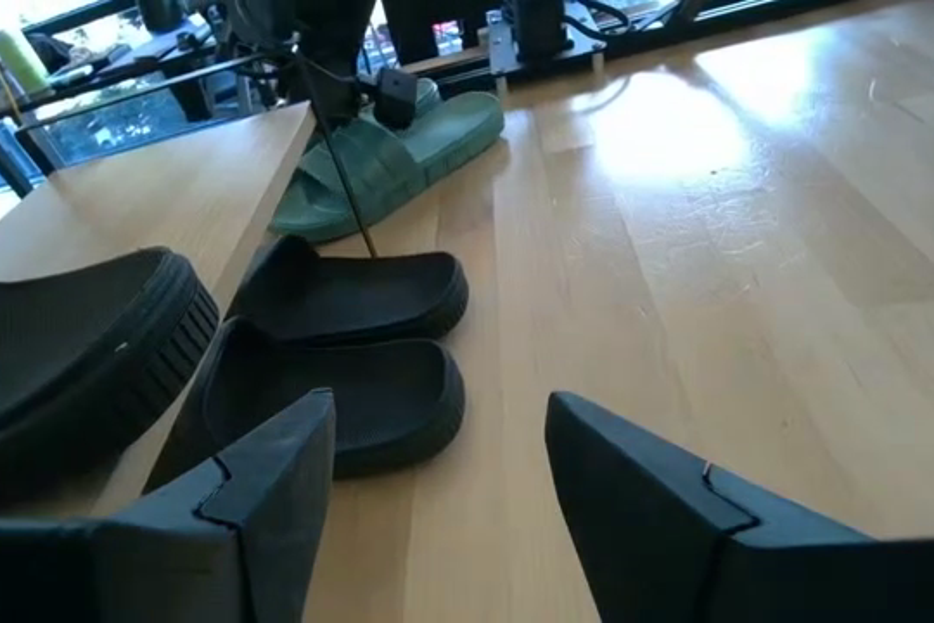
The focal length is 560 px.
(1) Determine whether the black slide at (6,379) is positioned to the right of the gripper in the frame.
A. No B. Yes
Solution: A.
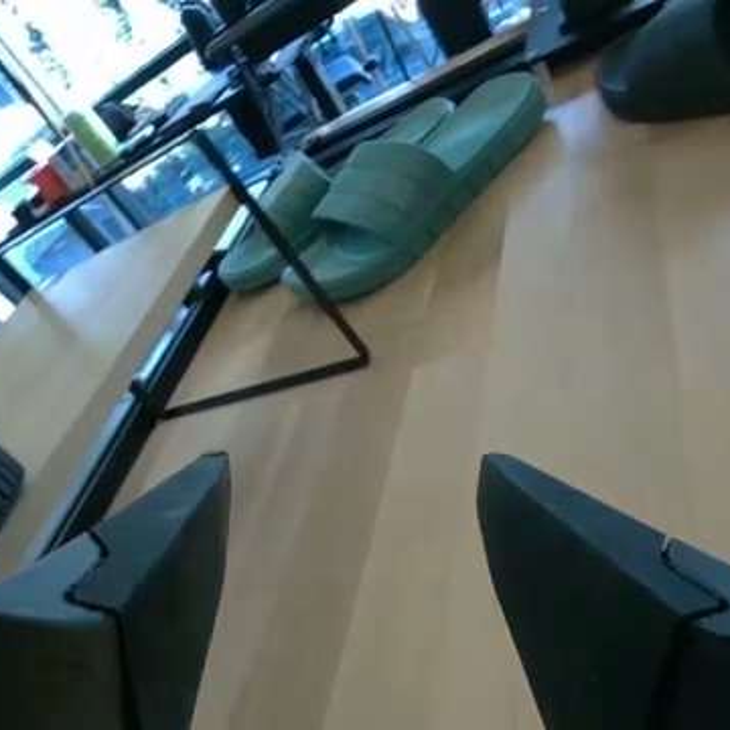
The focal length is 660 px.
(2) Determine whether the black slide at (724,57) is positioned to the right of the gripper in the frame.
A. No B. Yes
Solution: B.
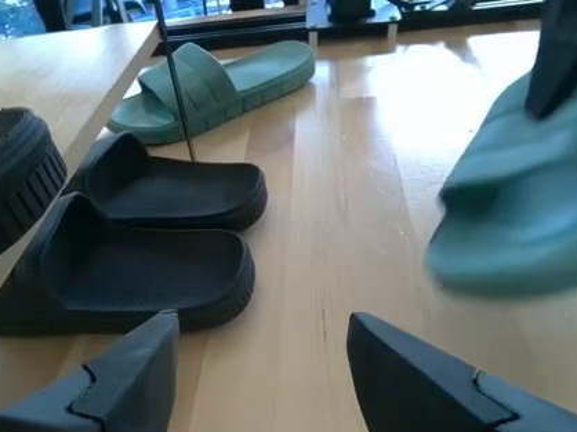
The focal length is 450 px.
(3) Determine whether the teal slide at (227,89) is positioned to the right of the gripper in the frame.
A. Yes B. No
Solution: B.
